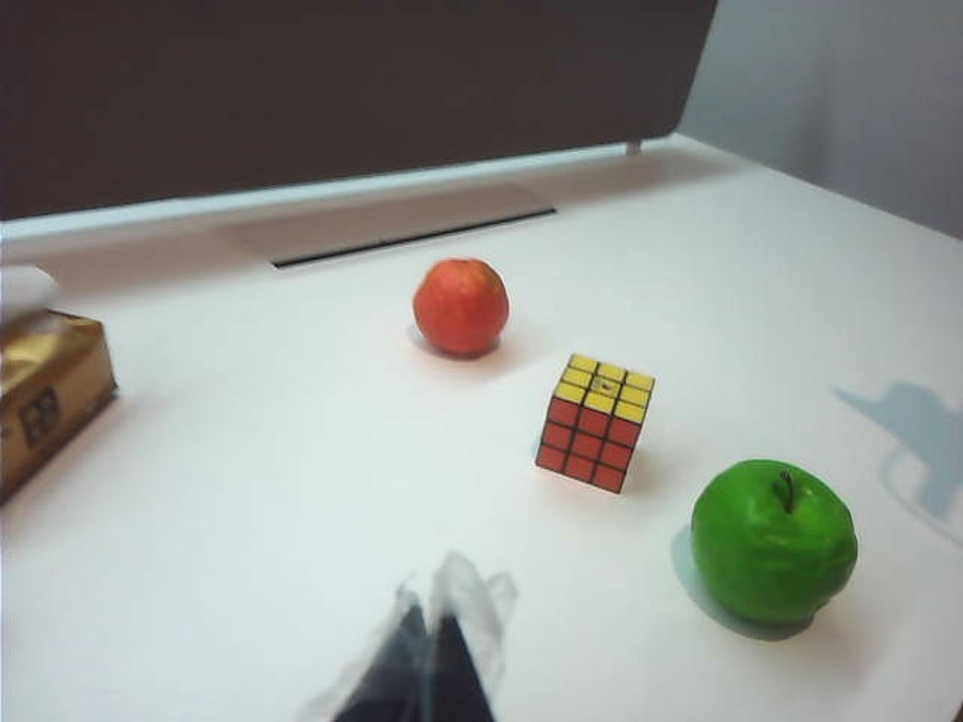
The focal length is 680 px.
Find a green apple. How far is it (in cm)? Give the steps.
Pixel: (775, 543)
Edges: (713, 598), (826, 485)
Apparent size = sqrt((826 - 713)^2 + (598 - 485)^2) = 160 px
Physical size: about 8.4 cm
Depth = focal length * physical size / apparent size = 680 * 8.4 / 160 = 35.7 cm
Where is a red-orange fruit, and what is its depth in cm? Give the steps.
Pixel: (462, 306)
Edges: (413, 308), (509, 308)
Apparent size = 509 - 413 = 96 px
Physical size: about 7.3 cm
Depth = focal length * physical size / apparent size = 680 * 7.3 / 96 = 51.7 cm
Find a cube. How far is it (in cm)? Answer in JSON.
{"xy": [598, 423], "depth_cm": 41.1}
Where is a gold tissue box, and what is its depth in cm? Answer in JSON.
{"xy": [45, 397], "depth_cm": 37.0}
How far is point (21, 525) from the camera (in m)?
0.347
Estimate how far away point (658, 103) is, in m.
1.049
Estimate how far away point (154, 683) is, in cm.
29.2
